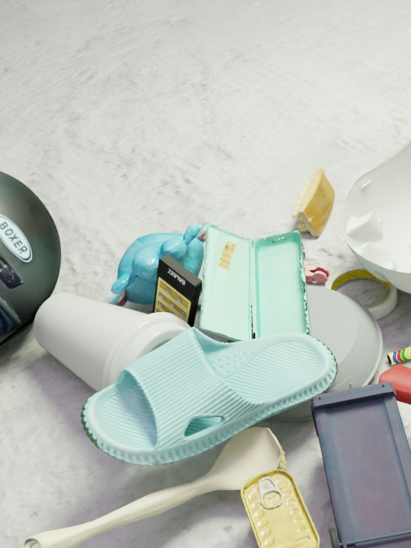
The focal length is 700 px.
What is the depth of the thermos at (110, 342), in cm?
84.8
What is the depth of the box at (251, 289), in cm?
86.4
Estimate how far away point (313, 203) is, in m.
1.043
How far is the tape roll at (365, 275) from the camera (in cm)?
91.4
